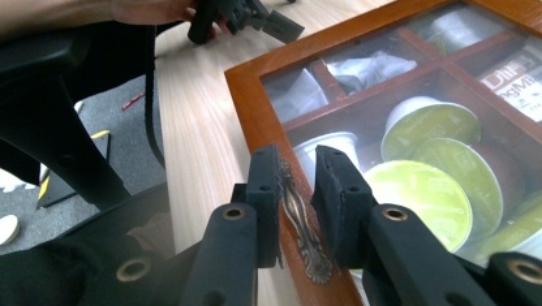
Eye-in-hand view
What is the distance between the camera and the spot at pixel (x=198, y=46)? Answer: 36.8 cm.
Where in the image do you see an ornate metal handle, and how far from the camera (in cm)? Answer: (x=302, y=222), 10.3 cm
